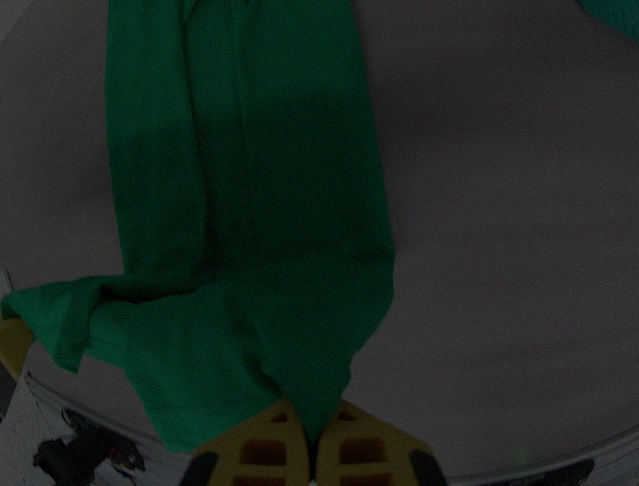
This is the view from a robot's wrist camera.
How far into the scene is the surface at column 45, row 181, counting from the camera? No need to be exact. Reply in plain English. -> Its depth is about 0.29 m.
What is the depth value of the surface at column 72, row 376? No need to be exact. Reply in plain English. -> 0.37 m or so.
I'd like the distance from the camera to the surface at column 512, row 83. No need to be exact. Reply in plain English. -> It's about 0.17 m away.
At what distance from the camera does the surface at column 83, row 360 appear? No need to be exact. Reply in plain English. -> About 0.34 m from the camera.
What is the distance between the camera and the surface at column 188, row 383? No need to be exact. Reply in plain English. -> Close to 0.10 m.
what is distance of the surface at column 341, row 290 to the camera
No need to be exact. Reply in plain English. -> I'd estimate 0.20 m.
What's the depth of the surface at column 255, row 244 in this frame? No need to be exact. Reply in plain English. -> 0.23 m or so.
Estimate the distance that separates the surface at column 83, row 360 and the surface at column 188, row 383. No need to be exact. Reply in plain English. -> Around 0.38 m, point to point.
